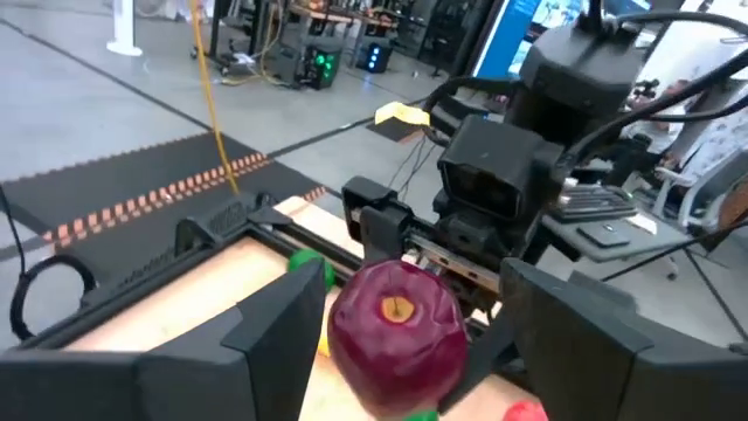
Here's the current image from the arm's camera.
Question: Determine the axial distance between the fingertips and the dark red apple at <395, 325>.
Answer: 3.8 cm.

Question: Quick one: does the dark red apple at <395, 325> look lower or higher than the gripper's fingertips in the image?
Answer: Lower.

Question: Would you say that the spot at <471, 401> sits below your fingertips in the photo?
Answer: Yes.

